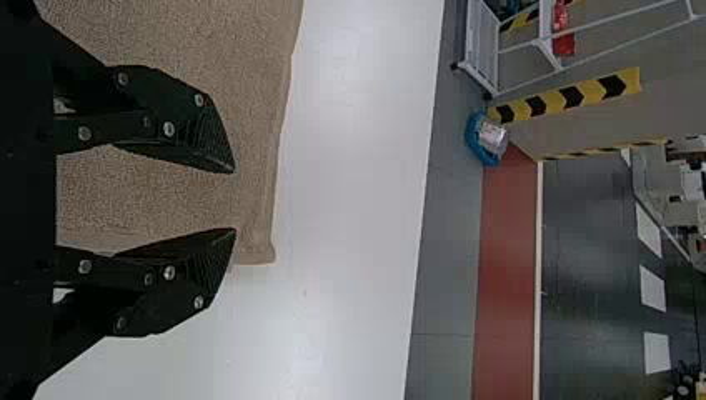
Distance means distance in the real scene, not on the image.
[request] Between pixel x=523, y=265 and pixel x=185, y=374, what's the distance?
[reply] Around 266.4 centimeters, point to point.
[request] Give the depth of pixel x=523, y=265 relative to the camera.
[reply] 255.9 centimeters from the camera.
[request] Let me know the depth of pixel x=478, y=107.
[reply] Roughly 229.0 centimeters from the viewpoint.
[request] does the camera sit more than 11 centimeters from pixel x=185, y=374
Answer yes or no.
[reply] yes
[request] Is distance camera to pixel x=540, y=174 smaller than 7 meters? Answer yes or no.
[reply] yes
